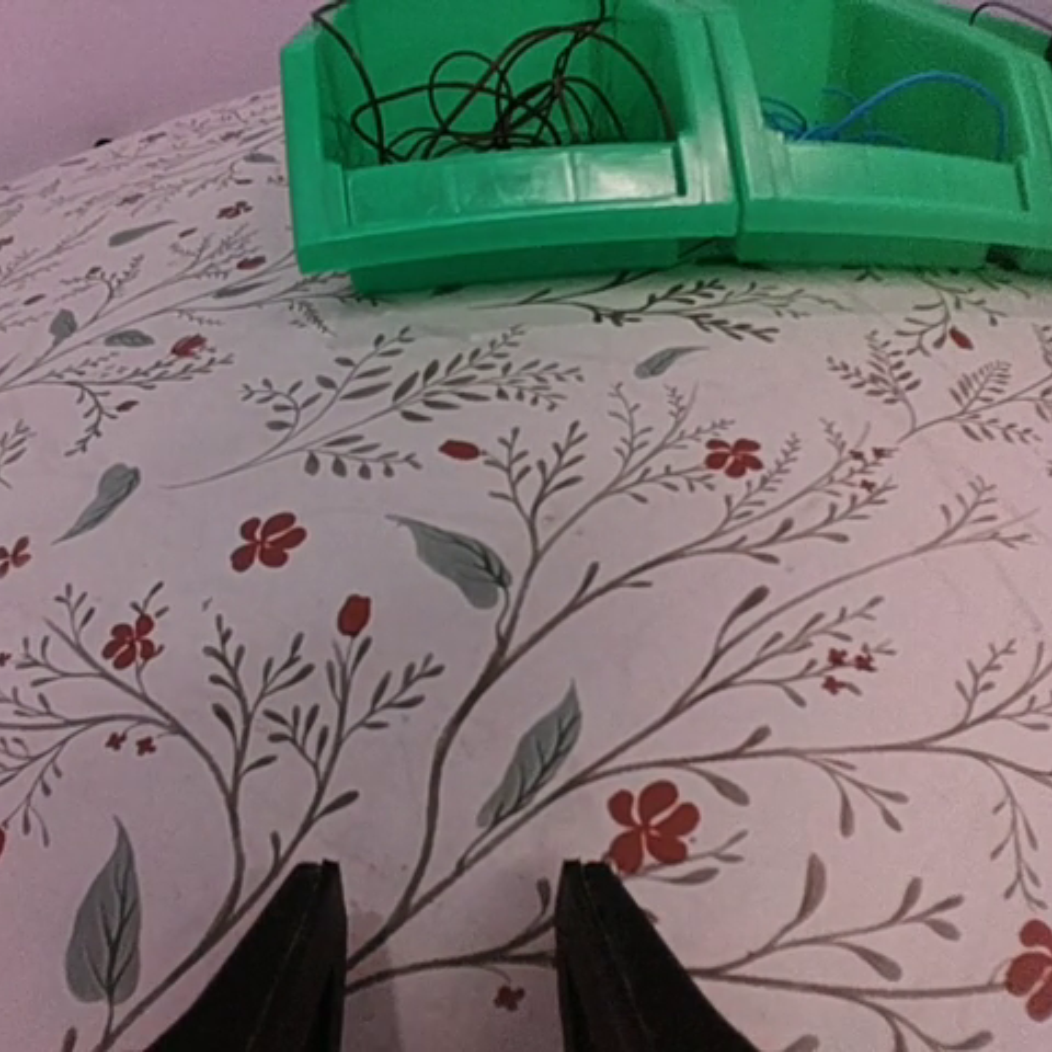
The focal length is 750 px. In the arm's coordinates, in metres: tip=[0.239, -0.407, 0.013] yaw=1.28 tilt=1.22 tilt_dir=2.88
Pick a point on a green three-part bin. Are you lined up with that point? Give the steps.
Green three-part bin: pixel (965, 187)
Spot straight below the gripper: (456, 909)
Gap right in the picture: about 0.159 m
Gap up in the picture: about 0.166 m
Picture right, in the arm's axes = (cos(yaw), sin(yaw)) = (cos(1.28), sin(1.28)) = (0.287, 0.958)
Picture up, in the arm's axes = (-sin(yaw), cos(yaw)) = (-0.958, 0.287)
Move = gap right * picture right + gap up * picture up = 0.159 * (0.287, 0.958) + 0.166 * (-0.958, 0.287) = (-0.113, 0.200) m
New position = tip + move = (0.239, -0.407) + (-0.113, 0.200) = (0.126, -0.207) m
Distance to move = sqrt((-0.113)^2 + 0.200^2) = 0.230 m
Lined up (within 0.02 m)? 0.230 >= 0.02, so no
